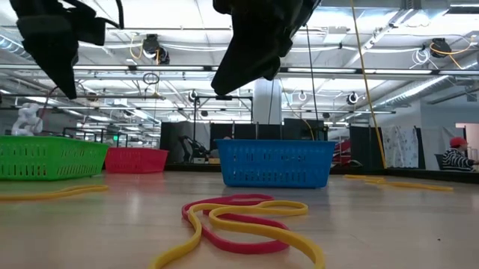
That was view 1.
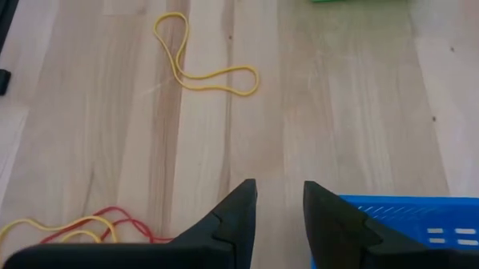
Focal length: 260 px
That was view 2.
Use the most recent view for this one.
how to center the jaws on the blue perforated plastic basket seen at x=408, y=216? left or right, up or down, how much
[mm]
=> right 101mm and down 61mm
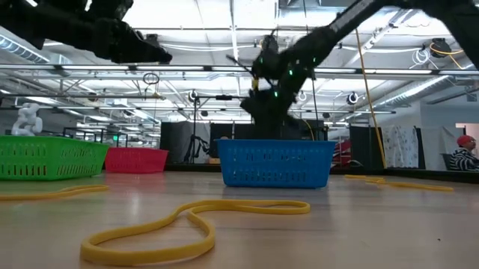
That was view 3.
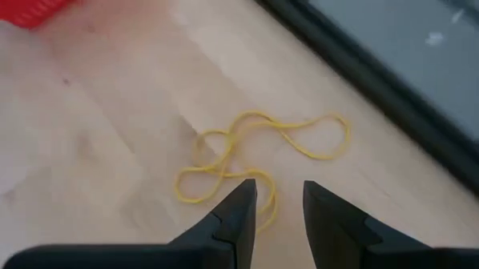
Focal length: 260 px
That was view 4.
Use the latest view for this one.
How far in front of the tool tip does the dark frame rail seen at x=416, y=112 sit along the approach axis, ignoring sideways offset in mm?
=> 81mm
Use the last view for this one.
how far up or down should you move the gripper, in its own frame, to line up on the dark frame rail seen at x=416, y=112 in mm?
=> up 14mm
